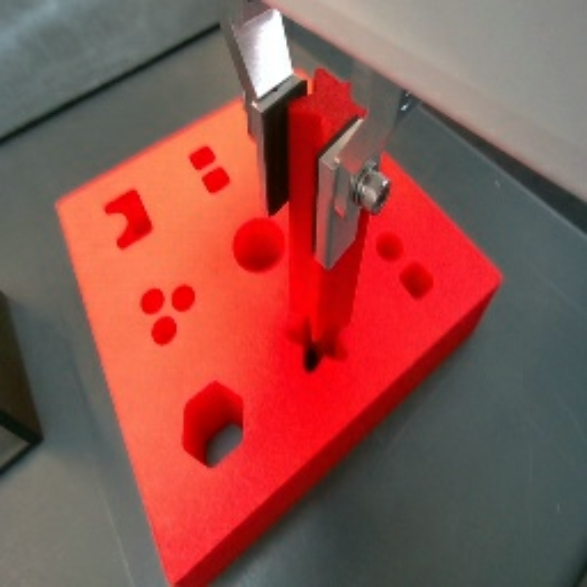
How far is the point at [223, 530] from me, looking through this camera (cm)? Leave out the unit.
=> 16.8
How far is the point at [85, 106] from where the picture was taken (cm)? Leave out the unit.
=> 41.3
Find the distance between the point at [170, 170] and the camera. (Unit: cm) Leave out the unit.
=> 28.0
depth from camera for the point at [462, 413]
(Unit: cm) Leave out the unit.
=> 23.5
Which is further off, the point at [556, 466] or the point at [74, 296]?
=> point at [74, 296]
how far away is the point at [44, 429] from the camera in this shot
(Unit: cm) Leave out the unit.
=> 24.5
How far does the point at [223, 530] sit from the point at [44, 429] (cm)? Leave out the unit.
=> 15.9
